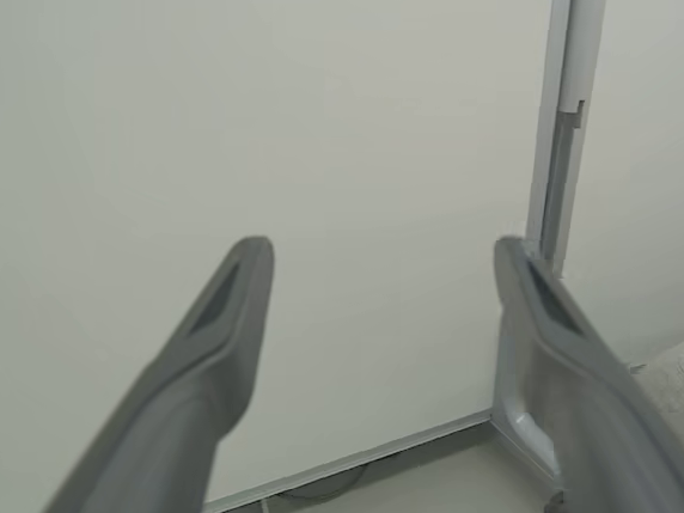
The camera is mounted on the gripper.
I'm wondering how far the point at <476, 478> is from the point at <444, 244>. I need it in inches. ~13.9 in.
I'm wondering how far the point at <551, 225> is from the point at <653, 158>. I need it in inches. ~7.2 in.
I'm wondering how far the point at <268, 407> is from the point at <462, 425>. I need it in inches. ~11.5 in.
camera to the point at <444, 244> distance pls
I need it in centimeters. ~68.5 cm.
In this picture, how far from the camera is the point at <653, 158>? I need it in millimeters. ~760 mm.
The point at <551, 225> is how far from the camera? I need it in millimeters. ~743 mm.
